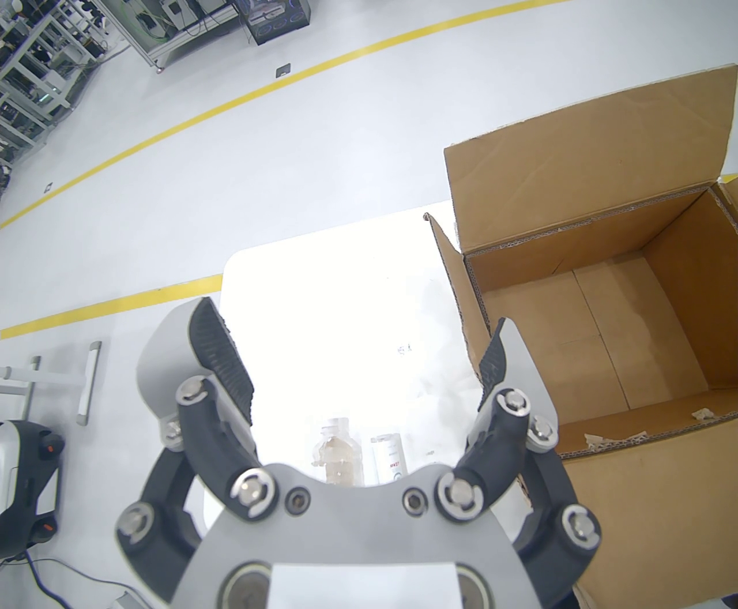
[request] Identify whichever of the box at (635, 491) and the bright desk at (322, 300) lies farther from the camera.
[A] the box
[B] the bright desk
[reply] B
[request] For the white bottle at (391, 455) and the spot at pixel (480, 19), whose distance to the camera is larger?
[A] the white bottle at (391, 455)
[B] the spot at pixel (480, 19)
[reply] B
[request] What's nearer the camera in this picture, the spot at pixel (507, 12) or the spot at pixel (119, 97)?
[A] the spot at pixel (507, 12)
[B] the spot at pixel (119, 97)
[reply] A
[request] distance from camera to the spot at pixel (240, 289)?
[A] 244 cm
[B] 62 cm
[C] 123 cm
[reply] B
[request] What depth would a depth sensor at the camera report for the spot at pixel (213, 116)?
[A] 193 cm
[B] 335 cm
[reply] A
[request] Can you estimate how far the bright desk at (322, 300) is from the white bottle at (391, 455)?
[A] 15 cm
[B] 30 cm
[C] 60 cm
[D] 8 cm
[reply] B
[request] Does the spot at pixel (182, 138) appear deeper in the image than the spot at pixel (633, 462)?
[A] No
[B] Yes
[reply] B
